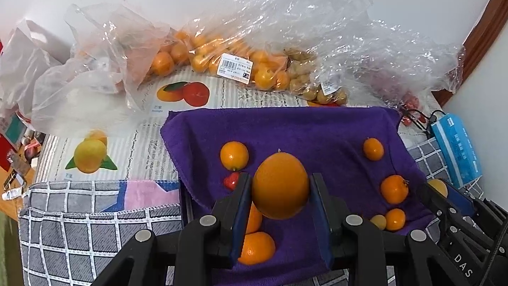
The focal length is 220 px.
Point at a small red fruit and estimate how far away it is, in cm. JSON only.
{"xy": [227, 182], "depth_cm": 23.0}
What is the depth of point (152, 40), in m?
0.258
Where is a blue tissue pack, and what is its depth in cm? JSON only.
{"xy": [463, 168], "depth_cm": 31.9}
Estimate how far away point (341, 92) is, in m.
0.372
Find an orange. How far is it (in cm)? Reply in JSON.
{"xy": [280, 183], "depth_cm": 10.5}
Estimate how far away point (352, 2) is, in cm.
33.4
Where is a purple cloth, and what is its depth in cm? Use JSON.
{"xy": [325, 139], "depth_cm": 32.4}
